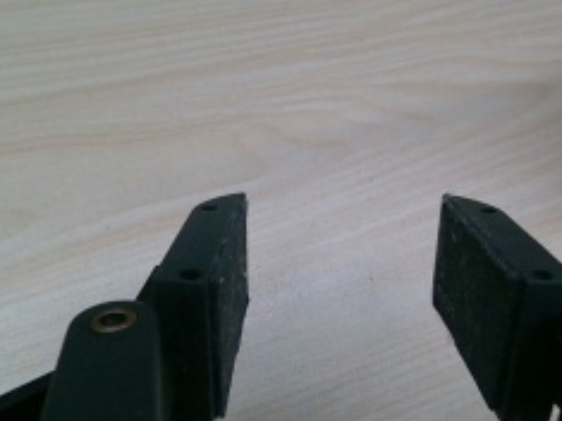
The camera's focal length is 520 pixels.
- What's the distance to the spot at pixel (x=517, y=32) from the camera position, in mm?
- Approximately 228 millimeters.
- How far is the spot at pixel (x=37, y=288) from where the picture was taken, in mm?
- 145 millimeters or so.
- Is the spot at pixel (x=553, y=182) nearer to the camera than the spot at pixel (x=326, y=273), or the other way round?
- The spot at pixel (x=326, y=273) is closer.
